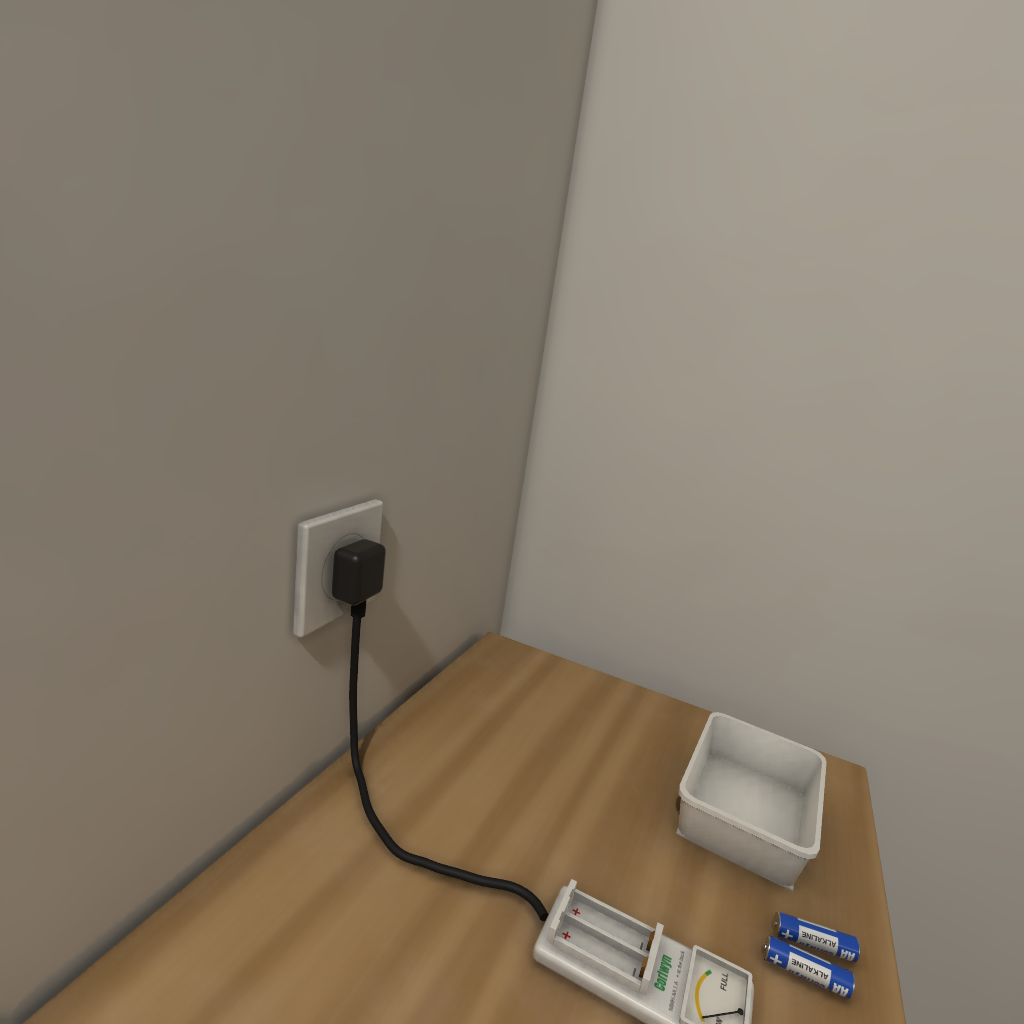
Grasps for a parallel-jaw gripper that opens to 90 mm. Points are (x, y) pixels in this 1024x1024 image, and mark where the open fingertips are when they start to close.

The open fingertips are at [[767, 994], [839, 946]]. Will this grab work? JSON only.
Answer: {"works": false, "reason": "slips"}

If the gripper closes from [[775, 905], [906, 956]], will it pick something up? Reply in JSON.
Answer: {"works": false, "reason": "misses"}

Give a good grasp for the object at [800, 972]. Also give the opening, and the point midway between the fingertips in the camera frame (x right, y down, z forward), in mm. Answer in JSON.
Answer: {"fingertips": [[750, 950], [860, 995]], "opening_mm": 63, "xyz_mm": [179, 283, 375]}

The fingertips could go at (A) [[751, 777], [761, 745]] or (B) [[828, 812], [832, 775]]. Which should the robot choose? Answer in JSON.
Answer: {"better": "A", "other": "slips"}

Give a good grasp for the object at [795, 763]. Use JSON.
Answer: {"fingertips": [[786, 819], [827, 837]]}

